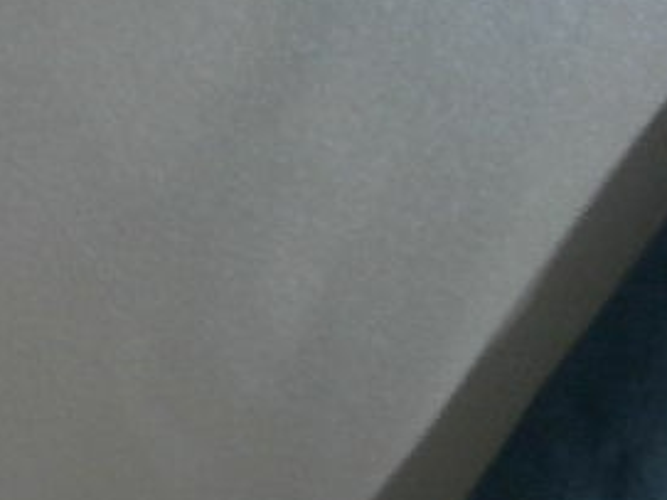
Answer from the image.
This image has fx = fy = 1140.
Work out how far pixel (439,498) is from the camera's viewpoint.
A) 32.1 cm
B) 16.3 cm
B
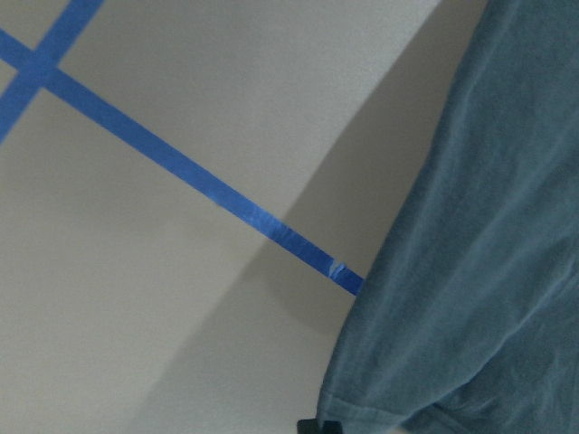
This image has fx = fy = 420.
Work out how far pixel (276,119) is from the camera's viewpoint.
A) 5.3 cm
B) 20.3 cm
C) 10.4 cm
B
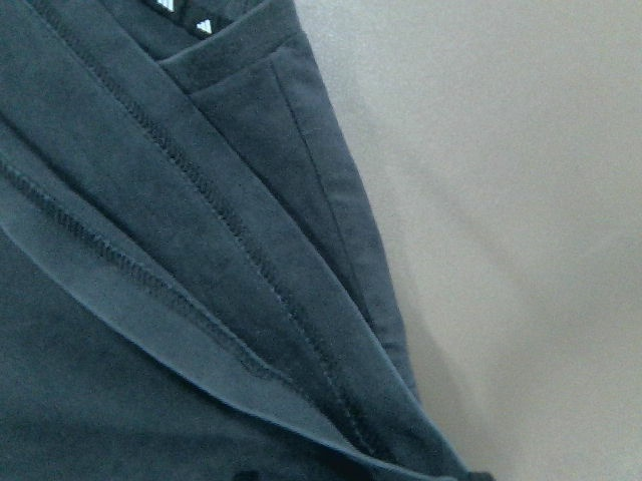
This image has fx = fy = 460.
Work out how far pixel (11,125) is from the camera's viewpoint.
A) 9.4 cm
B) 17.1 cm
B
